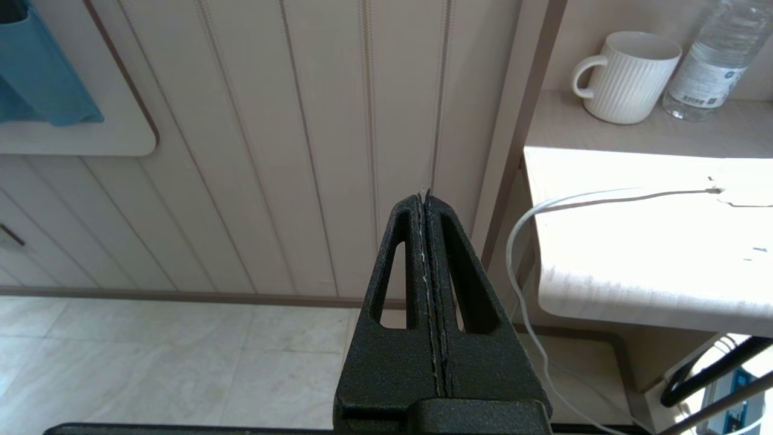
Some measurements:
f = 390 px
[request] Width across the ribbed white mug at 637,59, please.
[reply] 10.4 centimeters
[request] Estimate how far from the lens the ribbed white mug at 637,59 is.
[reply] 48.7 centimeters
